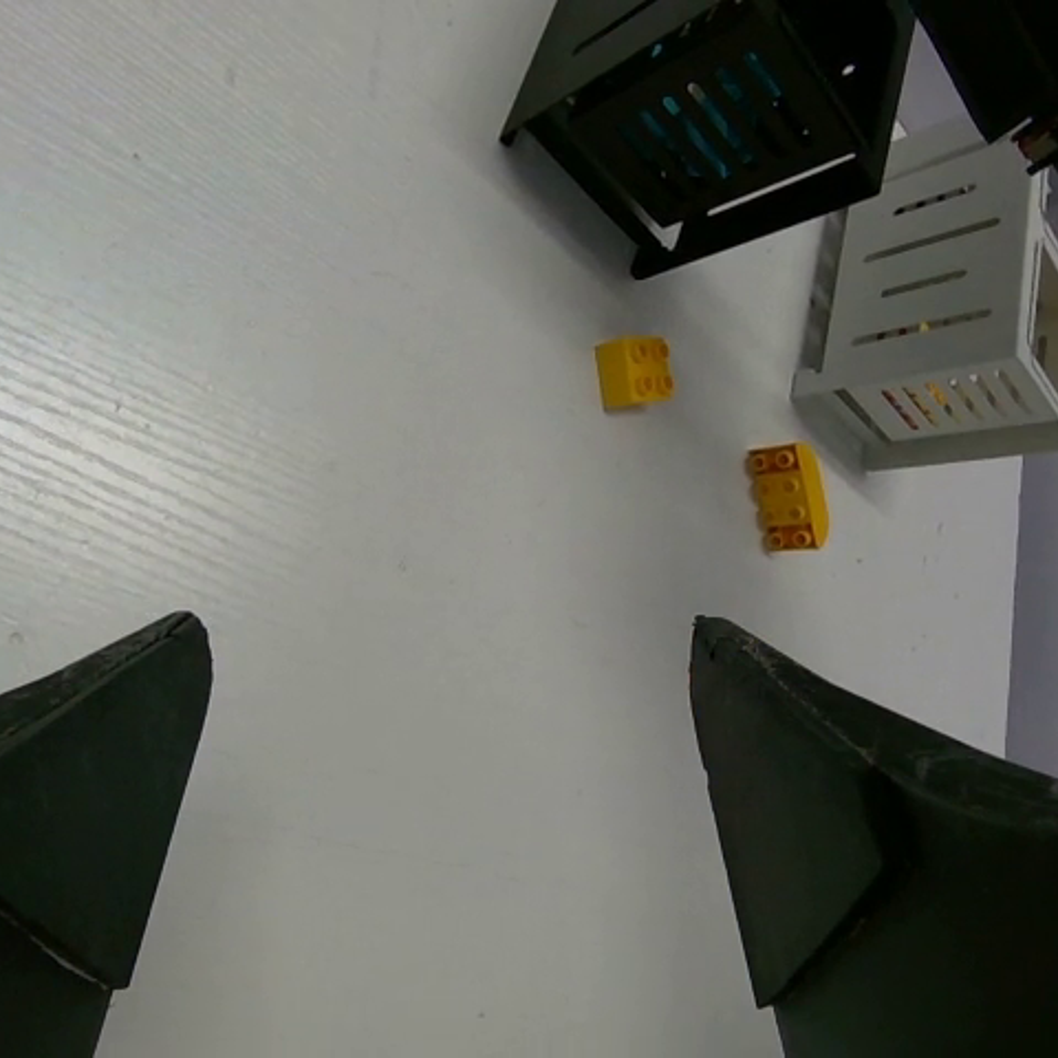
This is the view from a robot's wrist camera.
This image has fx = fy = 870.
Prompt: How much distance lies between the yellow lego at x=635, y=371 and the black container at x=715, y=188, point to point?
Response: 8.9 cm

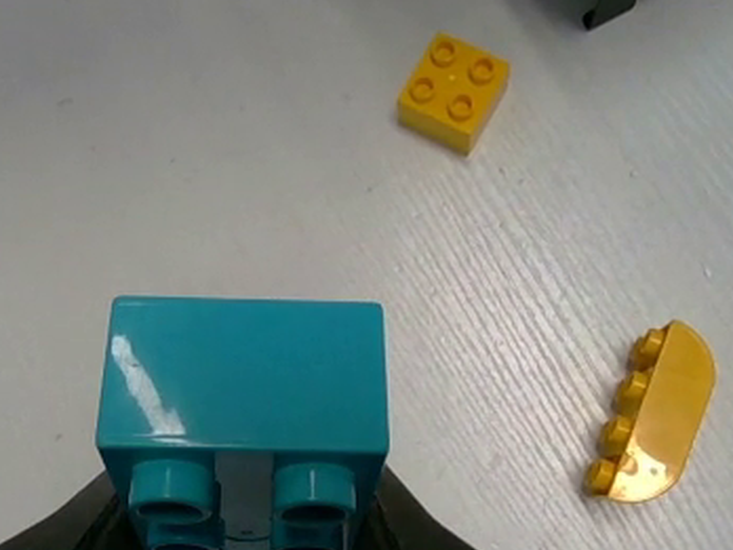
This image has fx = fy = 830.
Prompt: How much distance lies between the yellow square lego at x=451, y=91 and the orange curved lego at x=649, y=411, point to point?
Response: 13.7 cm

